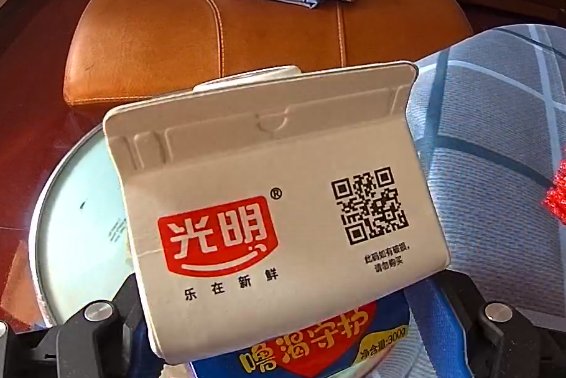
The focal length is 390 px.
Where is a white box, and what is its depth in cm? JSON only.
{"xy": [277, 202], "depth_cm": 8.0}
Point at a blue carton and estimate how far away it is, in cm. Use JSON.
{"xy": [264, 373], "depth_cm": 9.0}
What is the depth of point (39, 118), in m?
1.066
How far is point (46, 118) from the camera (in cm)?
107.3
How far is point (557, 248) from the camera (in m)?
0.181
